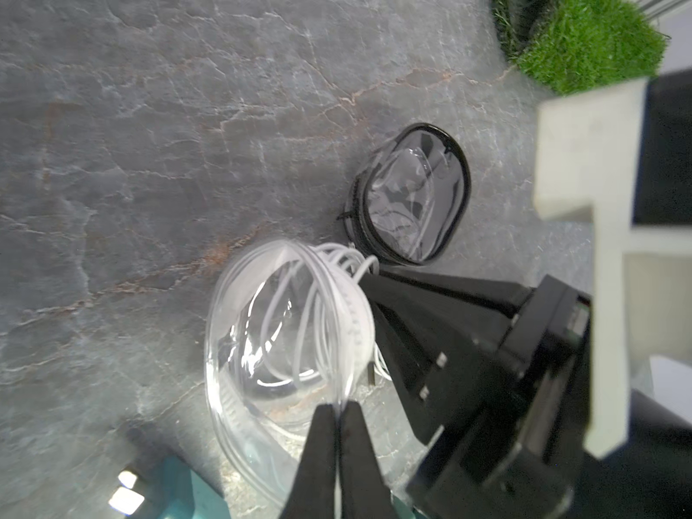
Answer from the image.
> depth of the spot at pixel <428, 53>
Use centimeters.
28.1 cm
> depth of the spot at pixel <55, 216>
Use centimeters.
13.1 cm
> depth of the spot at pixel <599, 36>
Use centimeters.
37.2 cm
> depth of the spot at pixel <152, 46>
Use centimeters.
15.8 cm
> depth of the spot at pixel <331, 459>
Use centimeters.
7.1 cm
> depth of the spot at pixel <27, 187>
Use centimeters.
12.7 cm
